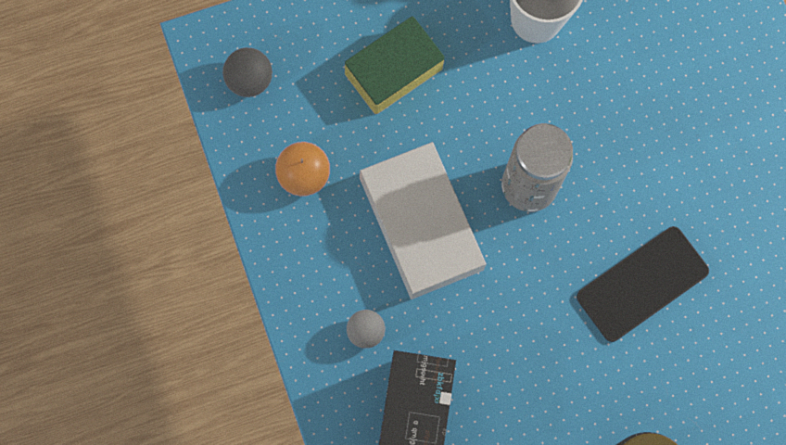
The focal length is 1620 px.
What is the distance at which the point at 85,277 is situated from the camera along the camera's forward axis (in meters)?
2.770

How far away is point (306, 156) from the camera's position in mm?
1804

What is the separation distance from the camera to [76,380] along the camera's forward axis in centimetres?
272.8

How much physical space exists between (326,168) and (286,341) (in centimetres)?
20.0

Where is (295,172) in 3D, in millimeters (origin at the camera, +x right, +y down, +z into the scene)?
(-109, -55, 1801)

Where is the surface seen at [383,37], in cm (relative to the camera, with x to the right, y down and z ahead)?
(-1.1, -21.3, 185.6)

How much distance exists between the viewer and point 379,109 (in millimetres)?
1864

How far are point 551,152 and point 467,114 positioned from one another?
0.617ft

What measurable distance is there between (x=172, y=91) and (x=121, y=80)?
0.093 m

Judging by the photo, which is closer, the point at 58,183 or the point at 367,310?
the point at 367,310

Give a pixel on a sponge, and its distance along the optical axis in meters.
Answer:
(394,65), 1.849 meters

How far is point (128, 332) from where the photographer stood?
2750 mm

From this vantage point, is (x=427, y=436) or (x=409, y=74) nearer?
(x=427, y=436)

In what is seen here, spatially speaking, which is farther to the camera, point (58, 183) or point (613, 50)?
point (58, 183)

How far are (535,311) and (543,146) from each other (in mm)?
210

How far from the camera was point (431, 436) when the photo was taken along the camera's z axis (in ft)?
5.620

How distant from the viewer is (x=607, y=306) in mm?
1823

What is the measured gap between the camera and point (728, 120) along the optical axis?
1.889 m
